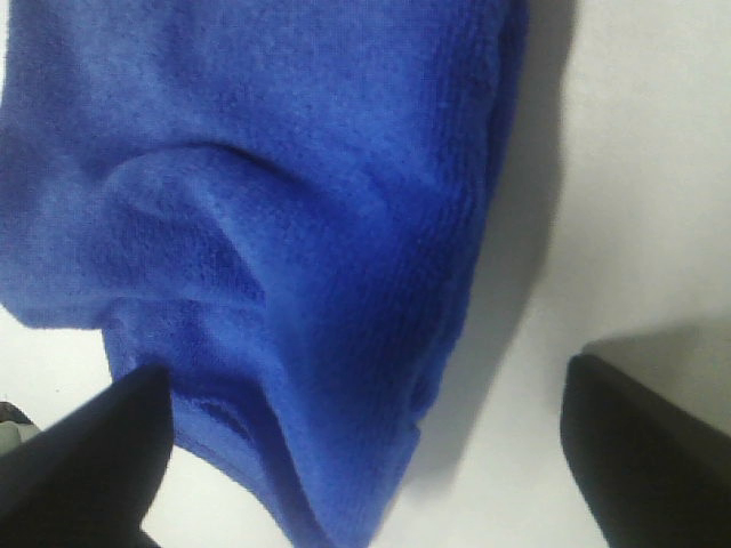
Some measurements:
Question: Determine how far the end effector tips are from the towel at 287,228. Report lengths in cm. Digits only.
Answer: 4.1

